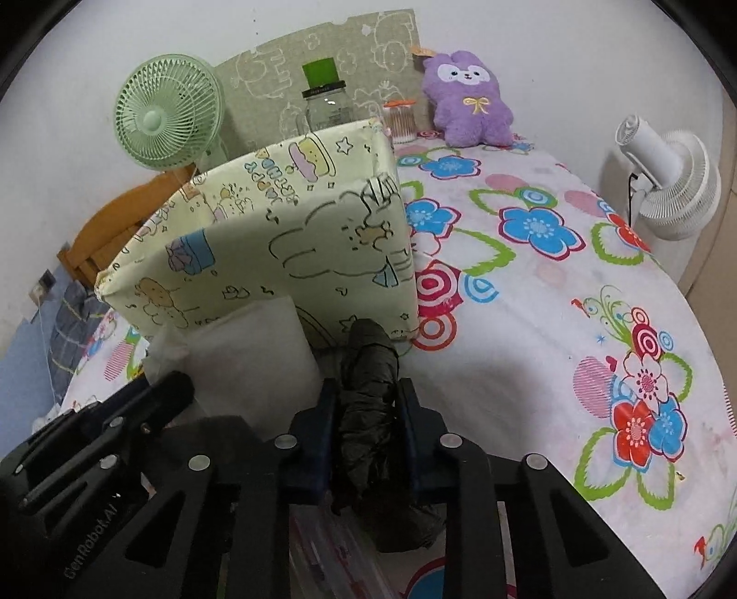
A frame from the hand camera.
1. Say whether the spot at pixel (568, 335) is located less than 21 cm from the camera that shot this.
Yes.
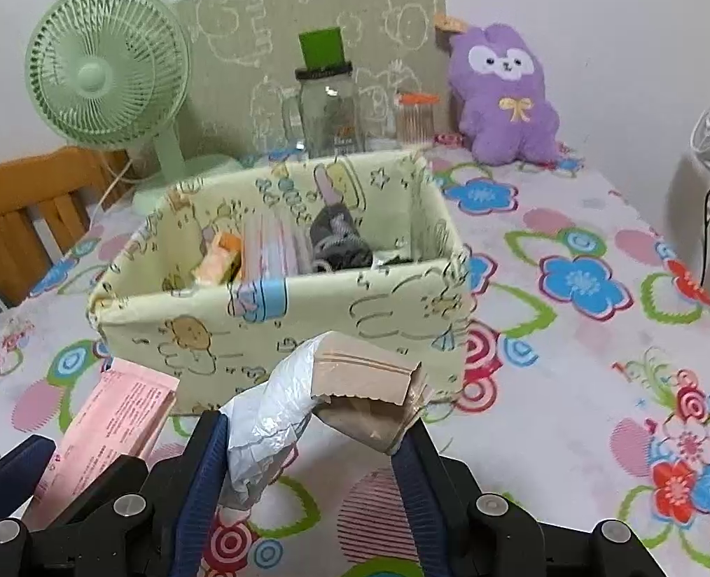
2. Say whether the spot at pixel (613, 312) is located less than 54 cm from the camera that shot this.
Yes.
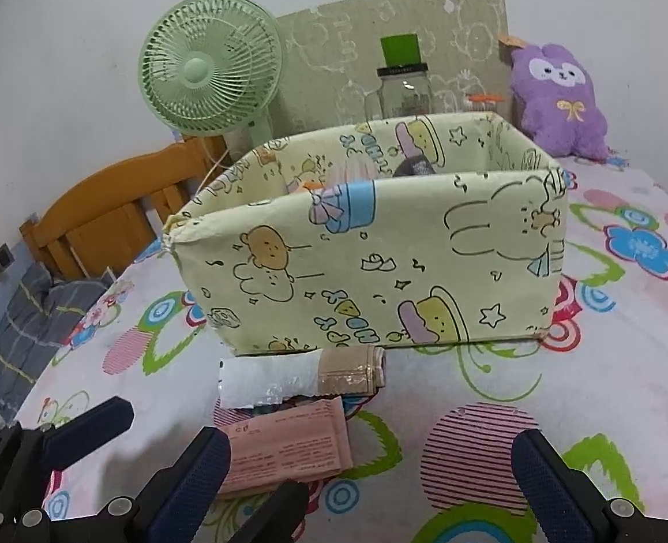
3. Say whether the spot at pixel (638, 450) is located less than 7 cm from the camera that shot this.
No.
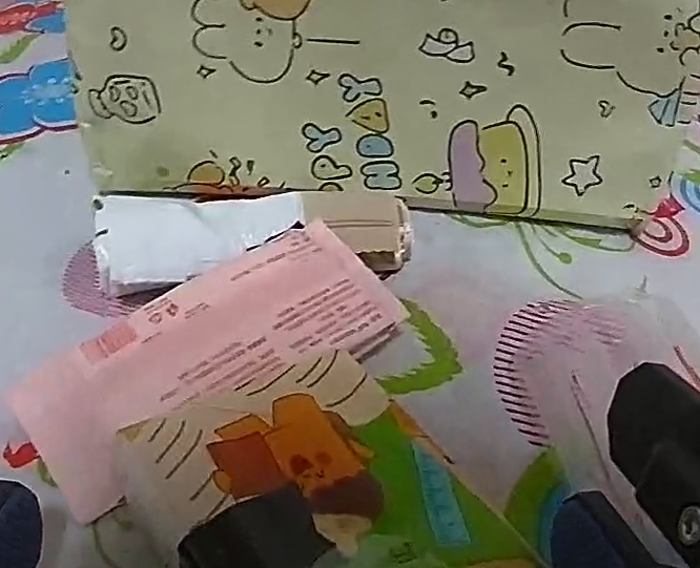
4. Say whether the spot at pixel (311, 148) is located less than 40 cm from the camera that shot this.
Yes.
